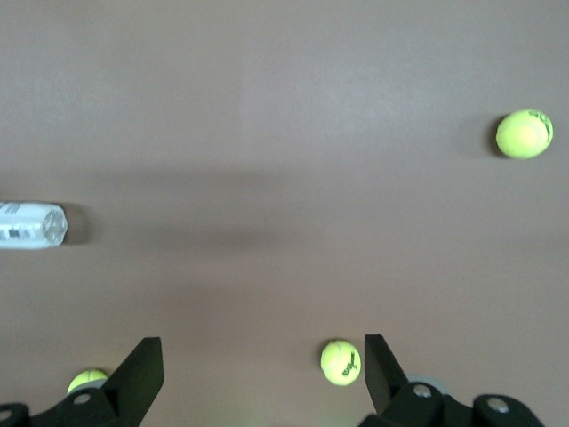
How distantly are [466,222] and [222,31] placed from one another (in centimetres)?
48.2

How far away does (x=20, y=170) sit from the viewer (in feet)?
1.856

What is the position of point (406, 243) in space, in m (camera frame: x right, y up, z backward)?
(0.199, -0.047, -0.569)

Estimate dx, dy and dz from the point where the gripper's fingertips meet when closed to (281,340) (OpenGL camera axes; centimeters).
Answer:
(0.1, -16.8, -45.9)

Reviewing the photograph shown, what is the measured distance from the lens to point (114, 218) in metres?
0.580

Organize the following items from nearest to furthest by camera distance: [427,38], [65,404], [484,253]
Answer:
[65,404], [427,38], [484,253]

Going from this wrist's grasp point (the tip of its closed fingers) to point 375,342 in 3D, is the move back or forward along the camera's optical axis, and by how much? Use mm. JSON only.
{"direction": "back", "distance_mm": 27}

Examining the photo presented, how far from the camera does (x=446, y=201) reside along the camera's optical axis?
0.549 meters

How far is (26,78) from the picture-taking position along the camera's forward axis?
0.530 m

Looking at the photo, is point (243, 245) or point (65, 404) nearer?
point (65, 404)

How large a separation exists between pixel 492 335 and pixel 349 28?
0.566 meters

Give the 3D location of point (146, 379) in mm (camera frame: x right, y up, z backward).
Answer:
(-54, -64, -132)

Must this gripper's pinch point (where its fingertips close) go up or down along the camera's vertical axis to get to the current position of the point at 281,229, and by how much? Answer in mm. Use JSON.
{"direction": "up", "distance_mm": 36}

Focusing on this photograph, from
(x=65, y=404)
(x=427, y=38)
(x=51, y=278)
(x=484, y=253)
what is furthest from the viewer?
(x=51, y=278)

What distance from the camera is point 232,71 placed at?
516 millimetres

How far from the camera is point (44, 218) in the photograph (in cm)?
51.6

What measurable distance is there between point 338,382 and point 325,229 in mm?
254

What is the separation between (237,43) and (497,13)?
0.372 meters

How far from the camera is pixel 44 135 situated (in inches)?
21.67

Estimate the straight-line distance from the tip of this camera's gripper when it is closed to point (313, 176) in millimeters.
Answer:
407

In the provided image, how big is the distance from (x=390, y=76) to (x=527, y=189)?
282mm

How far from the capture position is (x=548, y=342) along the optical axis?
1.974 ft

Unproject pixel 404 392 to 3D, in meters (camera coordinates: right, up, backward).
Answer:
(0.036, -0.054, -0.104)

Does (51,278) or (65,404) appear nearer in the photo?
(65,404)

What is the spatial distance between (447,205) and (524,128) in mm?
149

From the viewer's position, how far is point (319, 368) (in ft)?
2.081

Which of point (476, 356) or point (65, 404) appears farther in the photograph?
point (476, 356)
